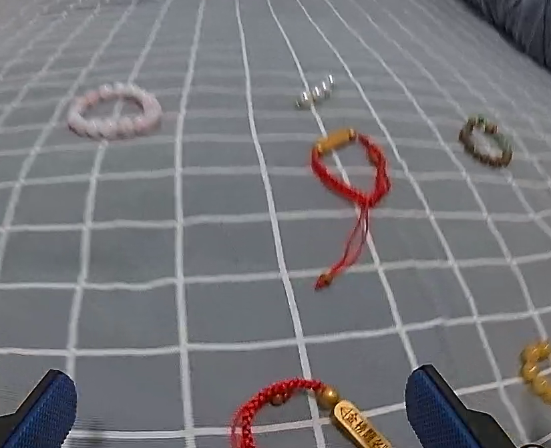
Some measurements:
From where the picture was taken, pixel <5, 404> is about 5 inches away.
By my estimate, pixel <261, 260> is 8 inches from the camera.
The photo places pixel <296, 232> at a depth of 8 inches.
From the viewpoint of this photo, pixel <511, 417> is 6 inches away.
